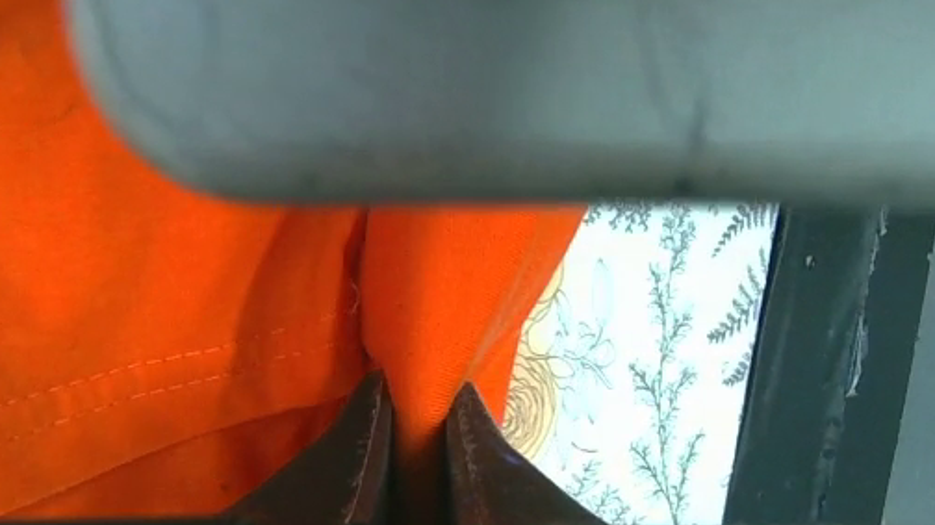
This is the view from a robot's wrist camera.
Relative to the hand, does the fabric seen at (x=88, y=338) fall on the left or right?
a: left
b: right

a: left

